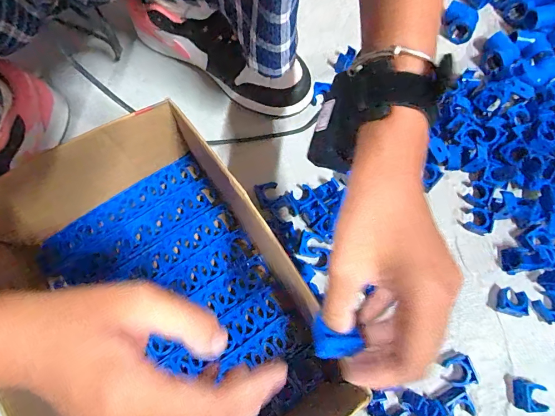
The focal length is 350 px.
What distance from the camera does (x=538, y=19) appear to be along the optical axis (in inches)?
18.29

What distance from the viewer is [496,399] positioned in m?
0.364

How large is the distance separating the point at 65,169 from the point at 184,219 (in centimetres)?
12.4

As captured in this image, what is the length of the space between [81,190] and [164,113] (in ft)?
0.403

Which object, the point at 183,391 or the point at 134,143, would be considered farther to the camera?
the point at 134,143

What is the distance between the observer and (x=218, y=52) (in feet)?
1.318

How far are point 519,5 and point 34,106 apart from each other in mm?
620

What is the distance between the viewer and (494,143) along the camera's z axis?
0.419 metres

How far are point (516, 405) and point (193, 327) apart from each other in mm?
362

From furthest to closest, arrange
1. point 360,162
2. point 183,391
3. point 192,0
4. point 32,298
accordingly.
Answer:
point 192,0 → point 360,162 → point 32,298 → point 183,391

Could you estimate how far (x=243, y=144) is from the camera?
0.460 metres

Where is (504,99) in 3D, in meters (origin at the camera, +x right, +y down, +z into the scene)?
(0.286, -0.136, 0.446)

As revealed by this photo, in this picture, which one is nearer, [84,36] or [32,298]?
[32,298]

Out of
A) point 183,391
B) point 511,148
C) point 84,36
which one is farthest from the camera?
point 84,36

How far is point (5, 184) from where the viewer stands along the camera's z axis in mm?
297

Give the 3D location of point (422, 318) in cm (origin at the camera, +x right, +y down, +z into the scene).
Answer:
(7.5, 5.7, 18.3)

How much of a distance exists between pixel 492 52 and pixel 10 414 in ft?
2.063

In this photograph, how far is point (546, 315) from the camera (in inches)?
14.85

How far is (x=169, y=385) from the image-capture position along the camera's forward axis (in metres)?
0.158

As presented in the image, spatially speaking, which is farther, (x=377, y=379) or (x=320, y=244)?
(x=320, y=244)

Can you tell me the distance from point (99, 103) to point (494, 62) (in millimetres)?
516

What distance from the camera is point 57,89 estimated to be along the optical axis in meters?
0.441

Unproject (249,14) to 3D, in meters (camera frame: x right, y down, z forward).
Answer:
(-0.021, -0.149, 0.274)
